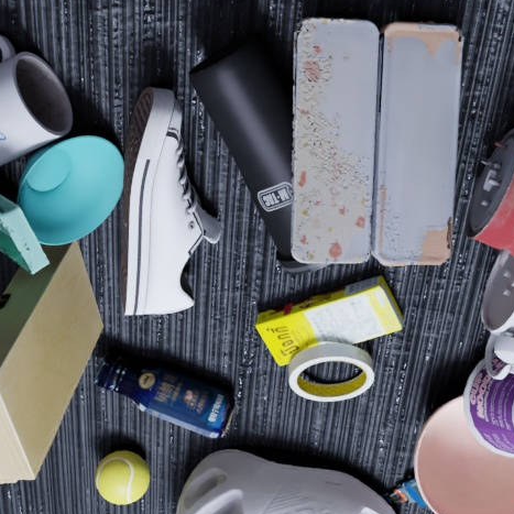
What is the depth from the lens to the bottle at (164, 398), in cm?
115.3
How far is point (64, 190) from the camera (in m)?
0.973
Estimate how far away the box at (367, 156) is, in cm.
90.1
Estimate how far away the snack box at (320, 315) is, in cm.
108.8
